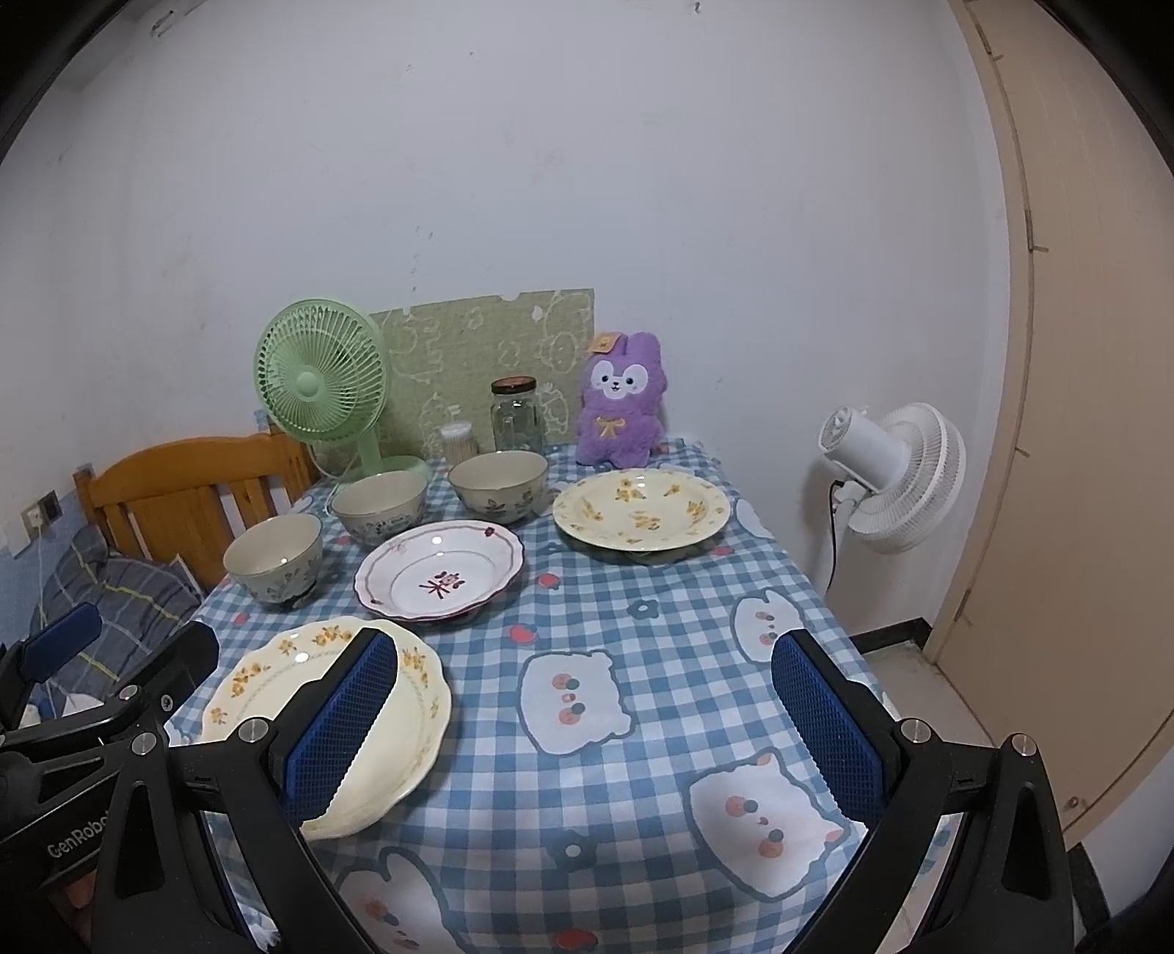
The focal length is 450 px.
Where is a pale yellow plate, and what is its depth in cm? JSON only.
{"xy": [637, 511], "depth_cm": 56.7}
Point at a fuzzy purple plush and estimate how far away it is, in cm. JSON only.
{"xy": [625, 382], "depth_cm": 67.7}
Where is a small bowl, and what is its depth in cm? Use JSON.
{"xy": [287, 564], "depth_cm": 37.0}
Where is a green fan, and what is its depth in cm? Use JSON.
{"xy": [320, 365], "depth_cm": 49.8}
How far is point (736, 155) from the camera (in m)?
0.592
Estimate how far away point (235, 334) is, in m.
0.651
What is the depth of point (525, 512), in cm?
54.6
